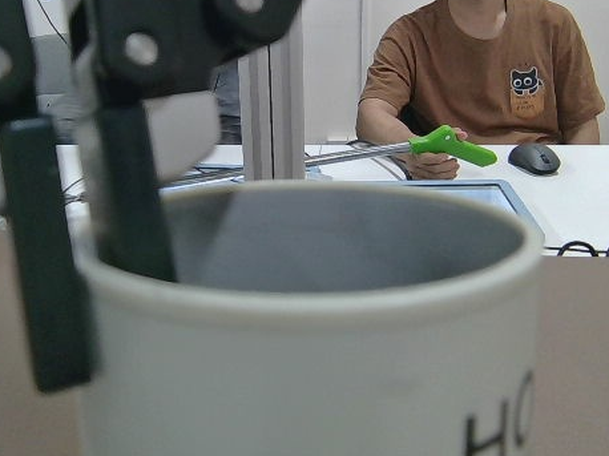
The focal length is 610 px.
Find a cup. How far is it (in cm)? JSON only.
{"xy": [346, 326], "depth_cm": 8.9}
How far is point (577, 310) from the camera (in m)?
0.542
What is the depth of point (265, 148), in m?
0.621
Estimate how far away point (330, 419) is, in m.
0.091
